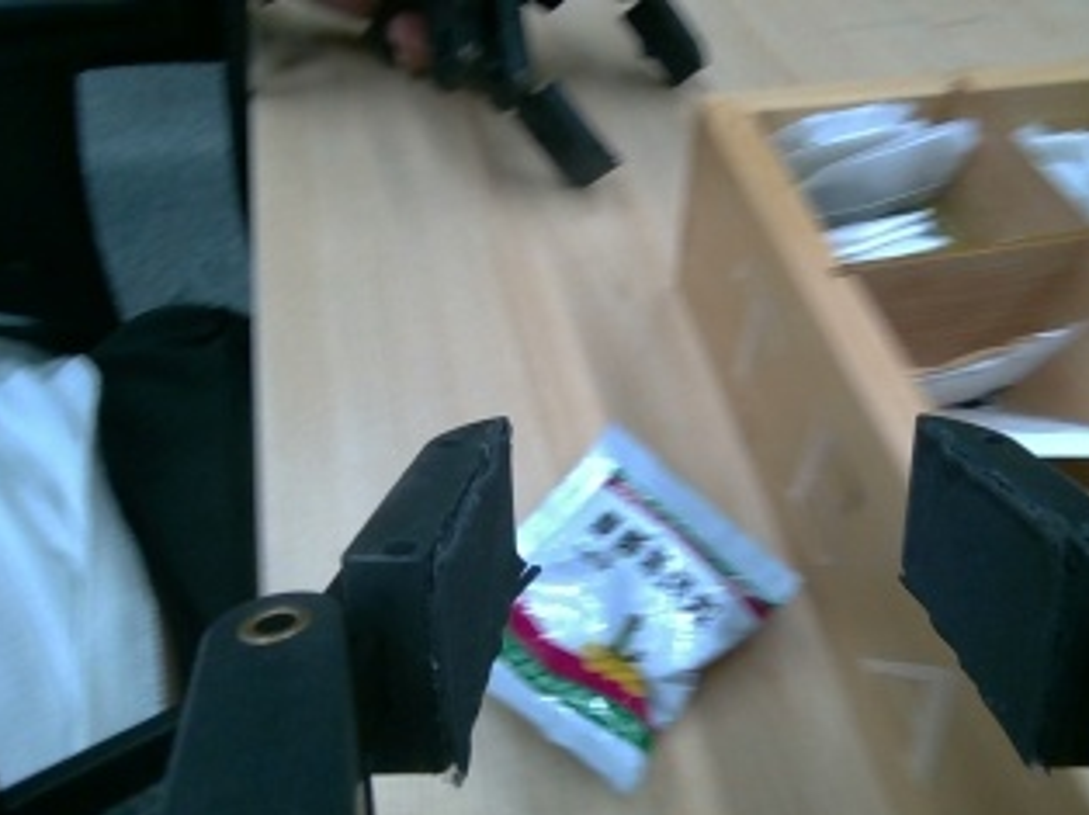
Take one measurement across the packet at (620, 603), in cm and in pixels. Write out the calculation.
True size ≈ 6.9 cm
Opposite edges: (527, 718), (705, 501)
Apparent size = √((705 - 527)² + (718 - 501)²) = 281 px
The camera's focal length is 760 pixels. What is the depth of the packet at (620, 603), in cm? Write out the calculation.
Distance = focal length × true size / apparent size = 760 × 6.9 / 281 = 18.7 cm
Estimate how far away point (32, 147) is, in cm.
35.1
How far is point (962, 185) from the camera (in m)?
0.227
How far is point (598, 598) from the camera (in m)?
0.191
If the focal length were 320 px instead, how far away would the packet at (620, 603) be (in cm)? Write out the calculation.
Distance = focal length × true size / apparent size = 320 × 6.9 / 281 = 7.9 cm
